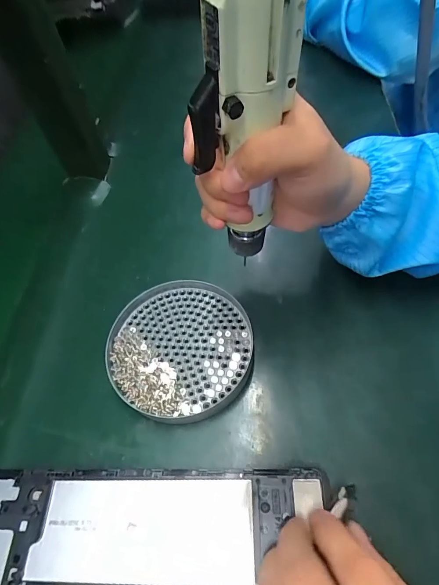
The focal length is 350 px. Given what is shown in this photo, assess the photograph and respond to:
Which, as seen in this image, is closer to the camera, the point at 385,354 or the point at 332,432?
the point at 332,432

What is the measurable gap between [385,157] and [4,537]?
13.28 inches

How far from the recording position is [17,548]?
8.51 inches

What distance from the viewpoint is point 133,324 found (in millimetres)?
299

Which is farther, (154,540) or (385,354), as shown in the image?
(385,354)

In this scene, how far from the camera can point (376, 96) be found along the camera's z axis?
0.520 m

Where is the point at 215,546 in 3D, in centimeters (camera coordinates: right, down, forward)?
(-0.2, 15.0, 20.8)

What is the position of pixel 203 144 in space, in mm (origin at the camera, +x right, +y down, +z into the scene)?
(-8, -76, 181)

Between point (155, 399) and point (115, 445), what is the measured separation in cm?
4.5

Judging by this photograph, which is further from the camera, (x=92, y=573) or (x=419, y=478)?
(x=419, y=478)

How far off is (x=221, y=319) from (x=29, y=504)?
180 millimetres

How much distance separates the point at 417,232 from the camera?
0.820 feet

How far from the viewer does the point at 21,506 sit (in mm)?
226

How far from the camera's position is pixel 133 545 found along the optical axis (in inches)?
8.33

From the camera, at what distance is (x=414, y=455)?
0.785 feet

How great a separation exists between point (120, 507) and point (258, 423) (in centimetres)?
10.5

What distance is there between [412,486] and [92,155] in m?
0.428

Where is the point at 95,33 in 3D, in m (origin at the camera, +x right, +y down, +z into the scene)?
(-0.232, -0.487, 0.664)

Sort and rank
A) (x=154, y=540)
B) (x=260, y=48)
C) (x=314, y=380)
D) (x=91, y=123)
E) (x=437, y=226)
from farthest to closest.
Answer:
(x=91, y=123)
(x=314, y=380)
(x=437, y=226)
(x=154, y=540)
(x=260, y=48)

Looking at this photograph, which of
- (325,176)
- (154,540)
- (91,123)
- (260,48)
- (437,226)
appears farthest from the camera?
(91,123)

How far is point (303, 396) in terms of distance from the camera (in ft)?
0.878

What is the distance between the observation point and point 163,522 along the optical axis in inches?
8.53

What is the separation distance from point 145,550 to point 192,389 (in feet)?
0.328
